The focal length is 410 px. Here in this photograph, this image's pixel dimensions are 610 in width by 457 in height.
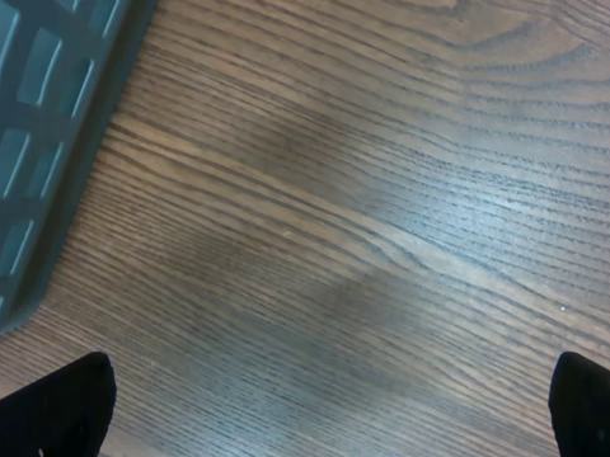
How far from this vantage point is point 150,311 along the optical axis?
8.94 inches

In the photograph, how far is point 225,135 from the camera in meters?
0.221

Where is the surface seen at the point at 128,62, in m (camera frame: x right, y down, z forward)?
(-0.092, -0.087, 0.220)

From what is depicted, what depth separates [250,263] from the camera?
8.67 inches

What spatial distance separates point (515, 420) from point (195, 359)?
171 mm

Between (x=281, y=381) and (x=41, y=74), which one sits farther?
(x=281, y=381)

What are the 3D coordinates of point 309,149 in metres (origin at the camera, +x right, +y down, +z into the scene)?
(0.002, -0.041, 0.216)

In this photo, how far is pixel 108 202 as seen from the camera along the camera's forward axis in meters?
0.229

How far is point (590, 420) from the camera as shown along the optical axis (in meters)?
0.070

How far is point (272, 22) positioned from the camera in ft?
0.715

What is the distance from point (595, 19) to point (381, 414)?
22.9 cm

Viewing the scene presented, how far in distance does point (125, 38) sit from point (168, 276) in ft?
0.396

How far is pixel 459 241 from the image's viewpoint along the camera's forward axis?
20.8 centimetres

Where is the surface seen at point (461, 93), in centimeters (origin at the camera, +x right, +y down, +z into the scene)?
(8.0, -6.9, 20.7)

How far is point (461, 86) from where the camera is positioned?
0.207 meters

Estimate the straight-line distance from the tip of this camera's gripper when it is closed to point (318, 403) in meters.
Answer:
0.135

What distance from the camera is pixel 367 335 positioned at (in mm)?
213

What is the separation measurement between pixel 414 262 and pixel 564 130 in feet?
0.331

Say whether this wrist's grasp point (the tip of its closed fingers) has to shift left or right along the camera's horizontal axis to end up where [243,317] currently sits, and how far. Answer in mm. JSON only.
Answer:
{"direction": "left", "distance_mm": 37}

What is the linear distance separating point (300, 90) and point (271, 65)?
0.021 meters

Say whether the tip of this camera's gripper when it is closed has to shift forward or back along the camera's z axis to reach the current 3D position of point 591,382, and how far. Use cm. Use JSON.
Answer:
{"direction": "back", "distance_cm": 2.2}

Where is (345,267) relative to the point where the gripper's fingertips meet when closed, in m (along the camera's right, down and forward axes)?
(0.017, -0.014, 0.119)

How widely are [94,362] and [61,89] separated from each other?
122 mm

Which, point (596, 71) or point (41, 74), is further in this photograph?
point (596, 71)
